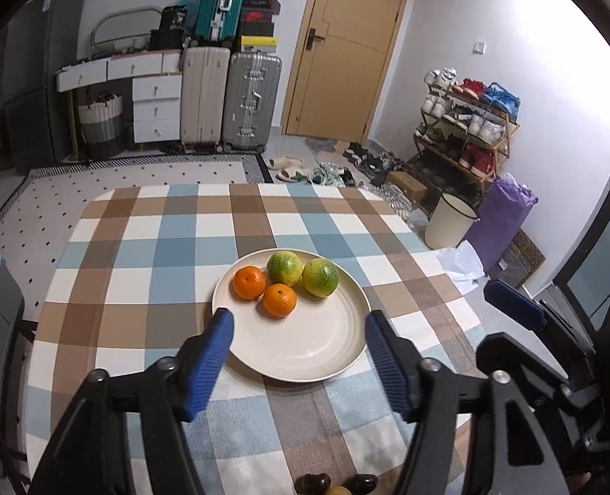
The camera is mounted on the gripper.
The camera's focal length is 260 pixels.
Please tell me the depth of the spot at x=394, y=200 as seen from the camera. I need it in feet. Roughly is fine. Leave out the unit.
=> 5
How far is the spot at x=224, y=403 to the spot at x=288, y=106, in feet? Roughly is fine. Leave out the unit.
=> 8
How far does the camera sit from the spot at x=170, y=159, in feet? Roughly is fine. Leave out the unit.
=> 5
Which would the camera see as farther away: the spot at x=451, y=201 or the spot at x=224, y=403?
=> spot at x=451, y=201
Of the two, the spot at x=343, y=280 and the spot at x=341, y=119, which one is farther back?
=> spot at x=341, y=119
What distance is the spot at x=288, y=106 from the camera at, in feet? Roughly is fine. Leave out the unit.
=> 7
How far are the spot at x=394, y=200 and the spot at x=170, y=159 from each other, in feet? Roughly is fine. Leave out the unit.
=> 5
